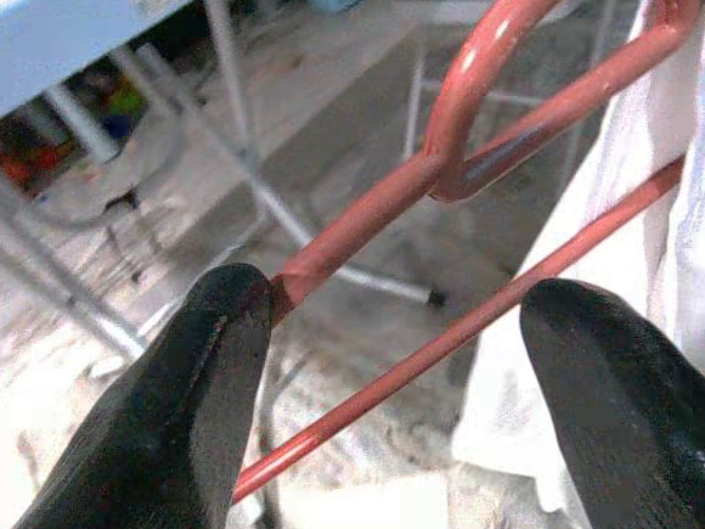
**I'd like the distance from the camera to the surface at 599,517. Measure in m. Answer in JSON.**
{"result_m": 0.073}

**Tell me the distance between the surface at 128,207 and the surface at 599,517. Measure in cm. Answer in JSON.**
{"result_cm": 83.2}

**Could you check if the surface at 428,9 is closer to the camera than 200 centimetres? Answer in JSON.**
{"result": true}

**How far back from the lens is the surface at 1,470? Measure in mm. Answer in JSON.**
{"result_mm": 1042}

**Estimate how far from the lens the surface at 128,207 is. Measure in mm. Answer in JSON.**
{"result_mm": 791}

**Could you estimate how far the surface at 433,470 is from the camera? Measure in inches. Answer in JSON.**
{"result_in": 31.0}

